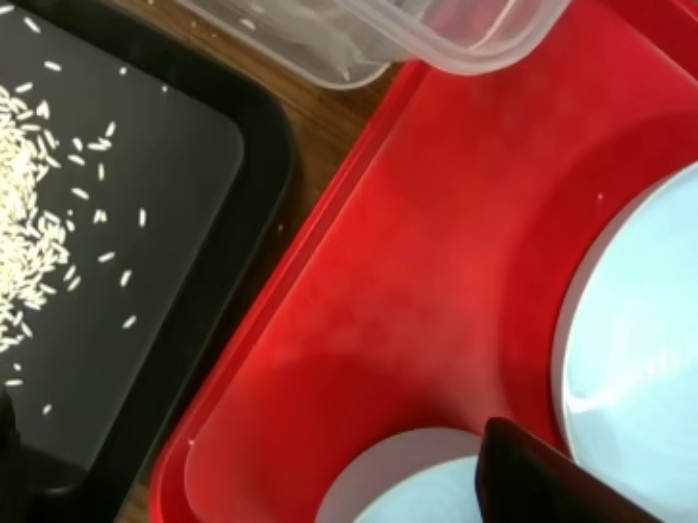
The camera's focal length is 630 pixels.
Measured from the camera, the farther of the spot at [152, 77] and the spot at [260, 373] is the spot at [260, 373].
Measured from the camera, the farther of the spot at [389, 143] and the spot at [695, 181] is the spot at [695, 181].
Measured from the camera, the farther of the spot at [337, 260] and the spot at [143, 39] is the spot at [337, 260].
